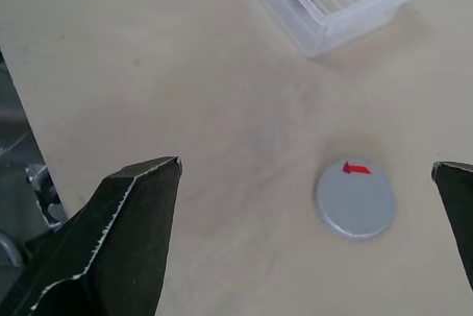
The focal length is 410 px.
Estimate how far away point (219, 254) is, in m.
0.225
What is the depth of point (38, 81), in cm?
24.9
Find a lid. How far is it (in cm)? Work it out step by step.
Pixel: (354, 199)
Endpoints: (319, 176), (392, 220)
Span in pixels = sqrt((392 - 319)^2 + (220 - 176)^2) = 85 px
Real span ≈ 5.0 cm
Depth = focal length * real span / span in pixels = 410 * 5.0 / 85 = 24.1 cm
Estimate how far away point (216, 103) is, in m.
0.269
